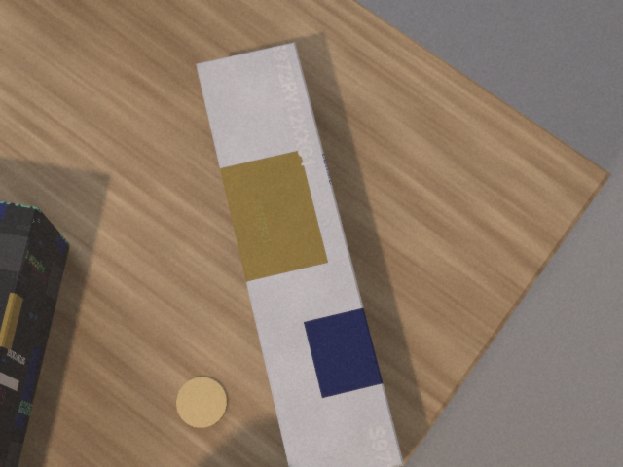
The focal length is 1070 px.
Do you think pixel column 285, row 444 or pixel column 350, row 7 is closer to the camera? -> Pixel column 285, row 444.
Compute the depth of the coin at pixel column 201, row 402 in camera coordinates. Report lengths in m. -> Around 0.456 m.
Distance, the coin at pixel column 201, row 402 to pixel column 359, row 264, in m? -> Around 0.092 m.
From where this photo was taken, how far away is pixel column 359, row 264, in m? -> Around 0.474 m.
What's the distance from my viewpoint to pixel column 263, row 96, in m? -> Around 0.453 m.
